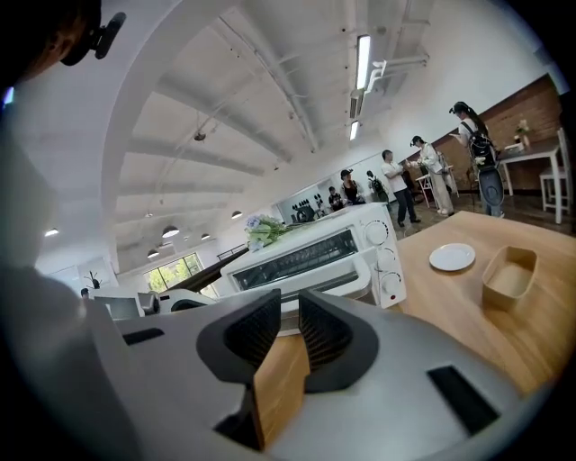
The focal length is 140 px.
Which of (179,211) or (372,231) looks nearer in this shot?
(372,231)

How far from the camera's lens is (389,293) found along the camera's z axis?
0.268m

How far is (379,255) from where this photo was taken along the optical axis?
0.263m

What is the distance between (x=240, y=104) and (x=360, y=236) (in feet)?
10.993

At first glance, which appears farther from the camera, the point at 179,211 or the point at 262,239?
the point at 179,211

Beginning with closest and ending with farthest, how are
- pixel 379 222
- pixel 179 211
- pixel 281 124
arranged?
pixel 379 222 → pixel 281 124 → pixel 179 211

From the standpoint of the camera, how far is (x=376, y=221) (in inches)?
9.79

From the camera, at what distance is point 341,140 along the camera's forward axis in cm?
486.9

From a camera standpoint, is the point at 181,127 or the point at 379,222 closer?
the point at 379,222

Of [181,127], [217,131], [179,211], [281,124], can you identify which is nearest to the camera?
[181,127]

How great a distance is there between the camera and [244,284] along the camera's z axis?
1.096ft

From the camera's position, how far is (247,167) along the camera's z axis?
5081 millimetres

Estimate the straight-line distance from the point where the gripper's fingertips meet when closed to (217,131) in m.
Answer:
3.805

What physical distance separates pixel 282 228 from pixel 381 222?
269mm

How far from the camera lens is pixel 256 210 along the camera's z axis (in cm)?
589.5

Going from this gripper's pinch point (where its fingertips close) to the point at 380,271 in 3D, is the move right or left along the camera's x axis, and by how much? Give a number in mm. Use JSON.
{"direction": "right", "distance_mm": 209}

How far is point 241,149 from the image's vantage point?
3.865m

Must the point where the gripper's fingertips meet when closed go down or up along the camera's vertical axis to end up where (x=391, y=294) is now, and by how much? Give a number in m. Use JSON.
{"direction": "down", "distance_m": 0.115}

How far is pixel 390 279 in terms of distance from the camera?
0.860 ft

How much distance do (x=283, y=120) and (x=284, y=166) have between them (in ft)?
8.029

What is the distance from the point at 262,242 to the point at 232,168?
4962 millimetres

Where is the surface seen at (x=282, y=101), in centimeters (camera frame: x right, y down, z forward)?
(-18.6, -283.1, 243.2)

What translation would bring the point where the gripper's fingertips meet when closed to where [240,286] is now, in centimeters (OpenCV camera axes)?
(-12.6, 10.9, 22.8)

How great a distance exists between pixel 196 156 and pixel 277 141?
258.2 centimetres

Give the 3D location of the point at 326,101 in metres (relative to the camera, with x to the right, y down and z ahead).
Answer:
(0.926, -3.227, 2.711)

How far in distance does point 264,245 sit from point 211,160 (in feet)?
14.529

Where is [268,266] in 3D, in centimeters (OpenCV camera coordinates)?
(-5.1, 9.4, 31.0)
